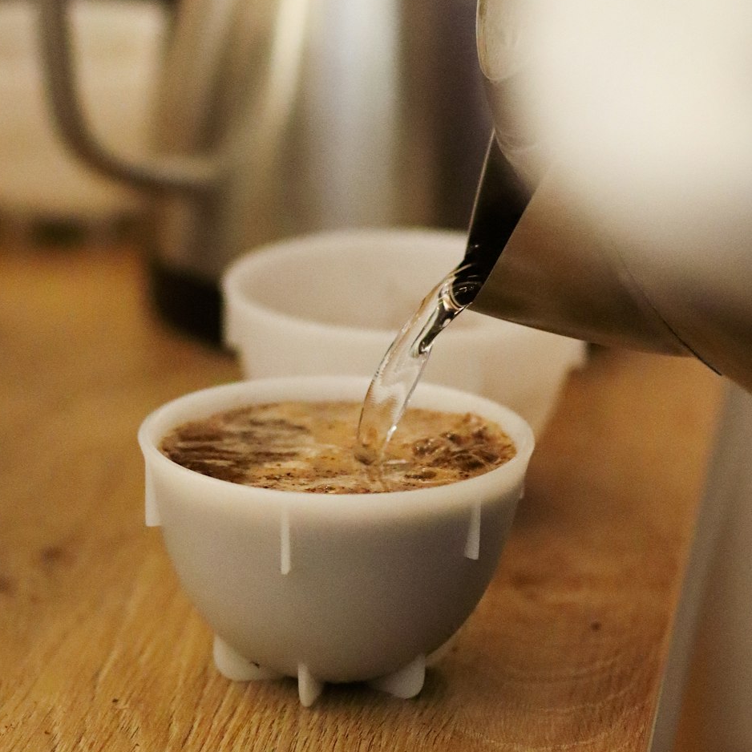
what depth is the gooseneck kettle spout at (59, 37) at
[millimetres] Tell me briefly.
About 807 mm.
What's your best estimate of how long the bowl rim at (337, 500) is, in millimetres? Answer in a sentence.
I'd put the bowl rim at (337, 500) at 97 mm.
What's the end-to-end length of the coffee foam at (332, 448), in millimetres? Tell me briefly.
close to 91 mm
